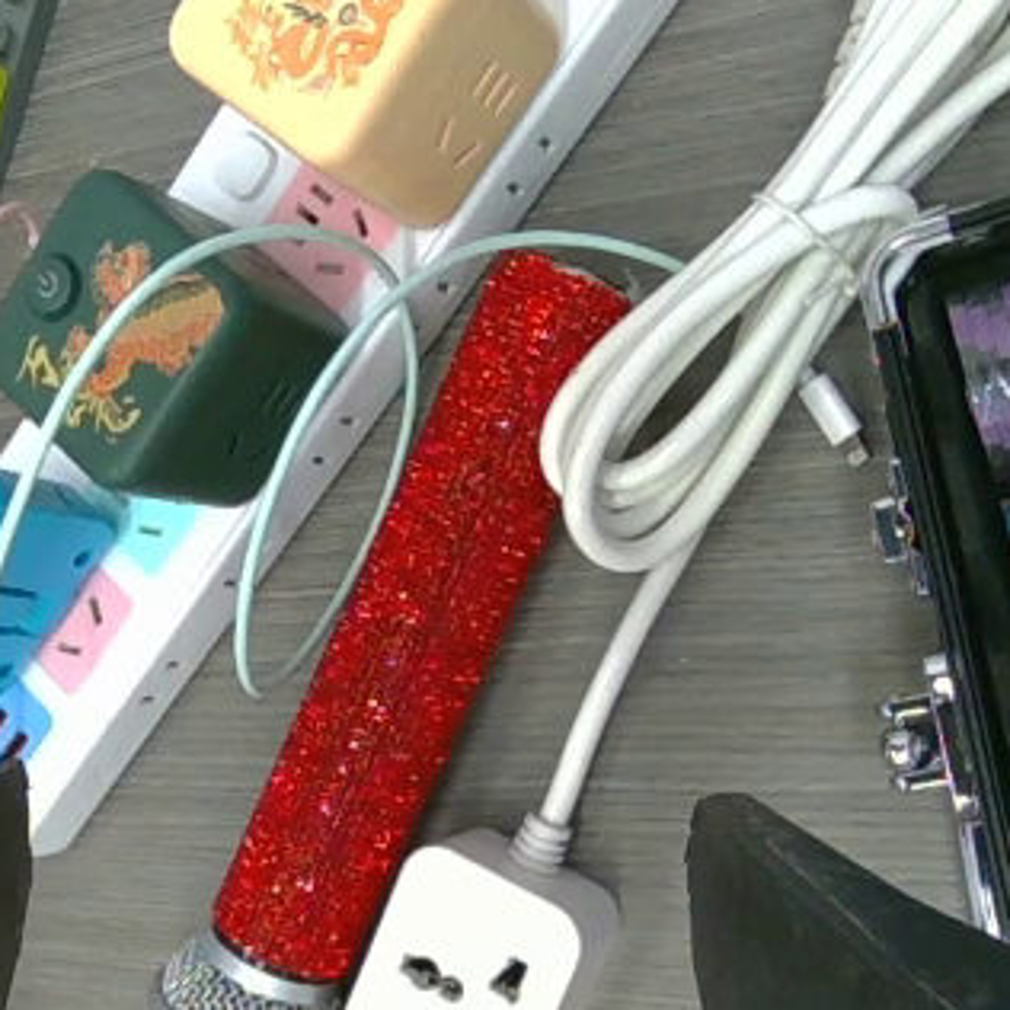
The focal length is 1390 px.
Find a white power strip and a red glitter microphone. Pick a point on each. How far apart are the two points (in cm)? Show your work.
White power strip: pixel (490, 938), depth ≈ 33.0 cm
Red glitter microphone: pixel (257, 976), depth ≈ 34.4 cm
Difference across the image ≈ 5.8 cm
Depth difference = 34.4 − 33.0 = 1.4 cm
Distance = √(difference across the image² + depth difference²) = √(5.8² + 1.4²) = 6.0 cm
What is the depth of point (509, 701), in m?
0.358
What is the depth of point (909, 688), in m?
0.317
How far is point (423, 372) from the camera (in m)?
0.366
